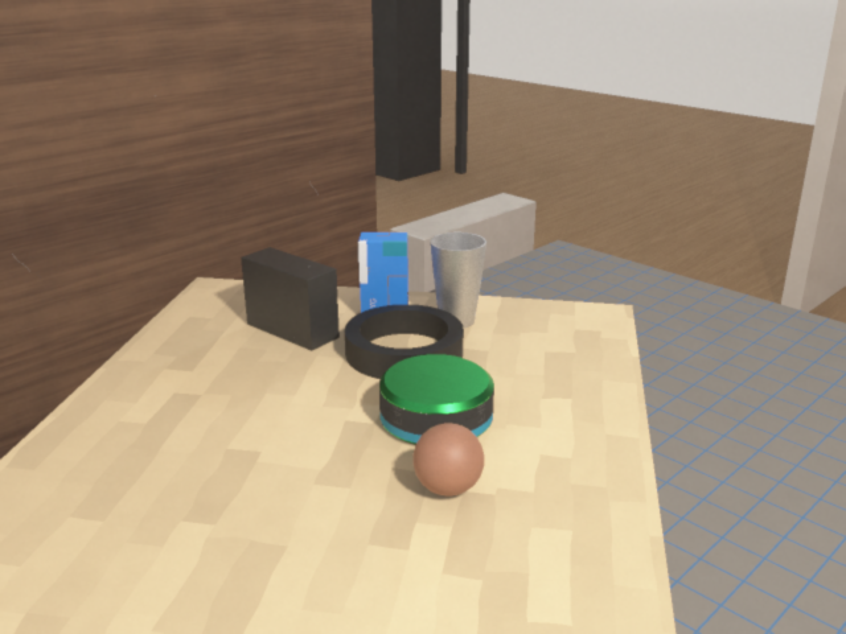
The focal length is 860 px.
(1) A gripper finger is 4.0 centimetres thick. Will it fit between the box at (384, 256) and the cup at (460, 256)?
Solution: No.
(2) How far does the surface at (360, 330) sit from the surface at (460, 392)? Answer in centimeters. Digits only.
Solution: 15.6
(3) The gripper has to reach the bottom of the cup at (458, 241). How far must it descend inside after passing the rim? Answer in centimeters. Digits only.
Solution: 7.5
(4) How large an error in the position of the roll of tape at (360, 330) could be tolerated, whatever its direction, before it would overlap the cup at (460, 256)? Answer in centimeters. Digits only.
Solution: 1.0
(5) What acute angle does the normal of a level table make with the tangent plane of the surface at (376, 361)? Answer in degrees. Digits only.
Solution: 0
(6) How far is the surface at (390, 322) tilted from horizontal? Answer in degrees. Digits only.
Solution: 90
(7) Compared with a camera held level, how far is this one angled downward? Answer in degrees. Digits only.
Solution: 25
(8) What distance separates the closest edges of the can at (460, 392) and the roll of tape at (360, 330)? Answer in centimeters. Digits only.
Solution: 1.9
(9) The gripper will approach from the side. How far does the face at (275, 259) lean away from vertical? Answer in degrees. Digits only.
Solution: 90
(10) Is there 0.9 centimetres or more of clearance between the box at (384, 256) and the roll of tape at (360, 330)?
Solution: Yes.
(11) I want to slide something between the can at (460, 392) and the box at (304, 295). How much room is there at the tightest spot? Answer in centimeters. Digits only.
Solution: 11.2
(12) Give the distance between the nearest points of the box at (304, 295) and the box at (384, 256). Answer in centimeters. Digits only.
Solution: 4.1
